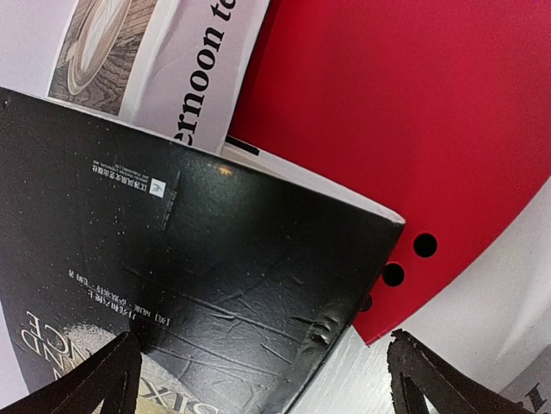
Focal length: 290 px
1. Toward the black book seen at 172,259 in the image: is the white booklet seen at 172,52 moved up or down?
down
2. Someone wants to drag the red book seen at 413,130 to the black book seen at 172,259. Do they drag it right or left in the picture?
left
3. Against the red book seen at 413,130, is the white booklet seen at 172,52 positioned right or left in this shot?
left
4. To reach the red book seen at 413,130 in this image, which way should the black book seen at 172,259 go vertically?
up
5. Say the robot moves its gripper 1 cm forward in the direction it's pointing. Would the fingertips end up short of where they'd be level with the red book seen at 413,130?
Yes
